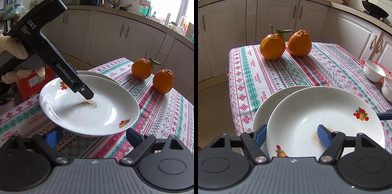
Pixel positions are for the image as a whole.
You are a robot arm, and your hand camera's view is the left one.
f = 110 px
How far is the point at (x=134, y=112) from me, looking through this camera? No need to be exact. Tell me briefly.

Estimated at 16 centimetres.

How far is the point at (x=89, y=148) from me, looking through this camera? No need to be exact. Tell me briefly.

Estimated at 18 centimetres.

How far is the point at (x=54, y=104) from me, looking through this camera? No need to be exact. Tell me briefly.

Estimated at 17 centimetres.

